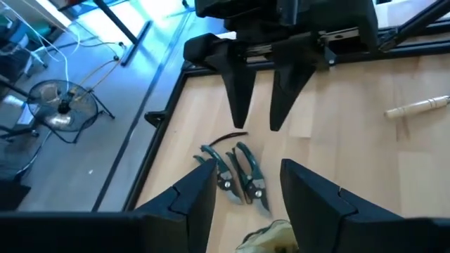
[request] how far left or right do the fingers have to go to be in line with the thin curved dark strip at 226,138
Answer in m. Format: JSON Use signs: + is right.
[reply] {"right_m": -0.014}
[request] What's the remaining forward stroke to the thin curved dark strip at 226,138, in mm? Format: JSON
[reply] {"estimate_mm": 400}
